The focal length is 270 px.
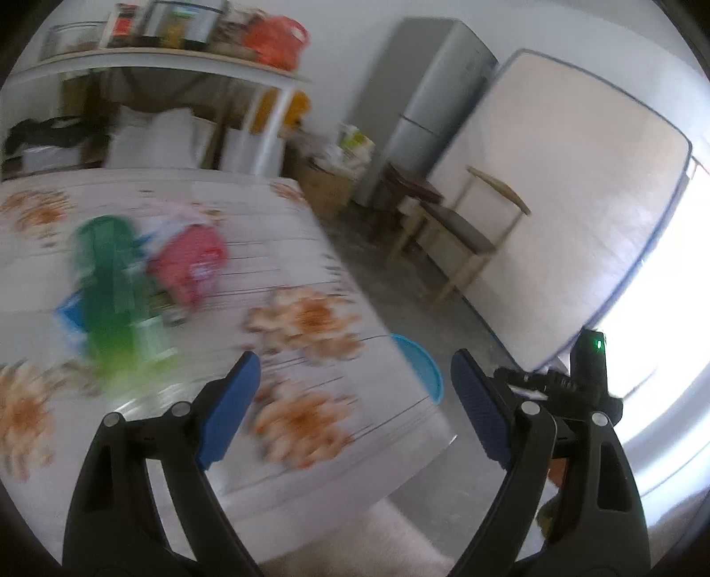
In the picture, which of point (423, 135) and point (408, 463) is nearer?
point (408, 463)

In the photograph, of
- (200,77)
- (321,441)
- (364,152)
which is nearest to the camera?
(321,441)

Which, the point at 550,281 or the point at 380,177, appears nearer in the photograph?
the point at 550,281

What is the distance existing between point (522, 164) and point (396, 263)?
100.0 cm

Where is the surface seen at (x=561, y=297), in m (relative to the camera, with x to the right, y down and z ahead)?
(1.087, 0.082, 1.147)

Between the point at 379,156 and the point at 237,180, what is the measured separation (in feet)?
4.76

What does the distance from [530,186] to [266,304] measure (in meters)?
1.59

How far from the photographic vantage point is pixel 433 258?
1768mm

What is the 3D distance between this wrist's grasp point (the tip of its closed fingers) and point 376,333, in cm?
20.5

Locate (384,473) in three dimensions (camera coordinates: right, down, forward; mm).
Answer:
(25, 167, 195)

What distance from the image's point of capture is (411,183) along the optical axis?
140.0 centimetres

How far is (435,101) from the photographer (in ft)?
4.95

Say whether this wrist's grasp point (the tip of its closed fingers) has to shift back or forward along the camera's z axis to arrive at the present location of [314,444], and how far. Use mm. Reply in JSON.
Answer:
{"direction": "forward", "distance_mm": 64}

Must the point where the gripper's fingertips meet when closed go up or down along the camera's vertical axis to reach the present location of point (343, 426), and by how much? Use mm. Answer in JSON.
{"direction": "down", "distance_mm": 94}

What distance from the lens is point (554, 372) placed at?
8.72 inches

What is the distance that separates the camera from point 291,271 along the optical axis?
0.35m

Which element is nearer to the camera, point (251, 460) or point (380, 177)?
point (251, 460)

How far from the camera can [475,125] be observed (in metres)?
1.54

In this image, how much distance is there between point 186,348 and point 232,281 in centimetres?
10.7

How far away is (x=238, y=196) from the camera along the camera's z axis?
1.432 feet

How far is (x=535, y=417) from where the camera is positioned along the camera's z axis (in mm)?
61

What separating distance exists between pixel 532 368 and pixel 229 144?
2.13 m

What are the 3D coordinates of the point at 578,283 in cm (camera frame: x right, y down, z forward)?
(115.9, 0.9, 107.7)

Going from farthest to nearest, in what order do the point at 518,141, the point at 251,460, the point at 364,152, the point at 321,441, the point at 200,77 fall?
the point at 364,152 > the point at 518,141 > the point at 200,77 > the point at 321,441 > the point at 251,460

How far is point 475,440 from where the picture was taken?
0.82 metres

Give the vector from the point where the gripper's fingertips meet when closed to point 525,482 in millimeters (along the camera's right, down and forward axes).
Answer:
(39, 12, -90)

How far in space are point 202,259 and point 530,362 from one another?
5.229 feet
